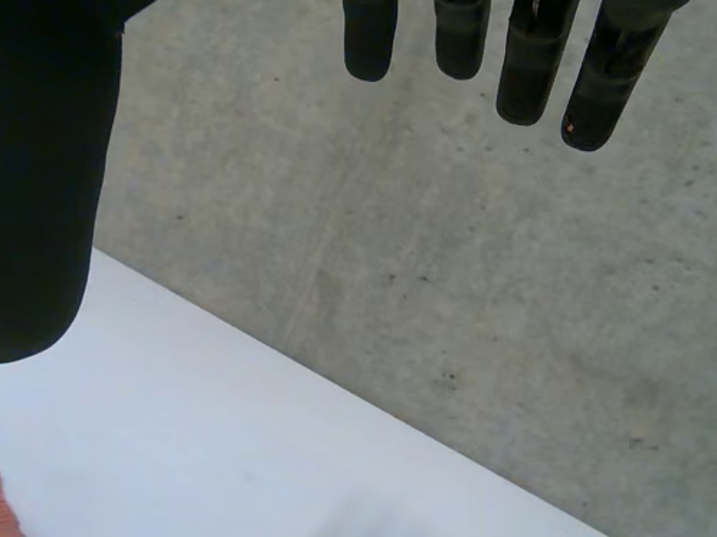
Looking at this photo, would you say the spot at <81, 426> is nearer to the camera than the spot at <612, 300>? (yes/no)
Yes

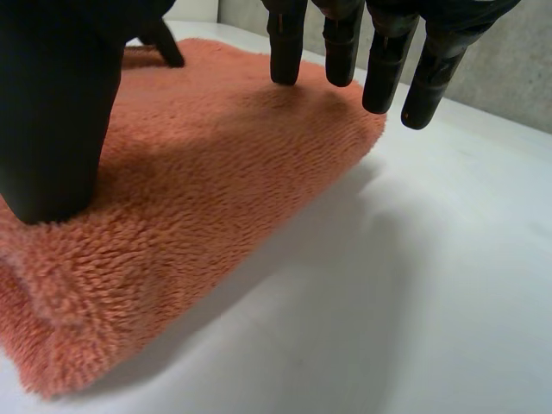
Looking at this photo, would you say the spot at <511, 145> is nearer to the camera than the spot at <550, 98>? (yes/no)
Yes

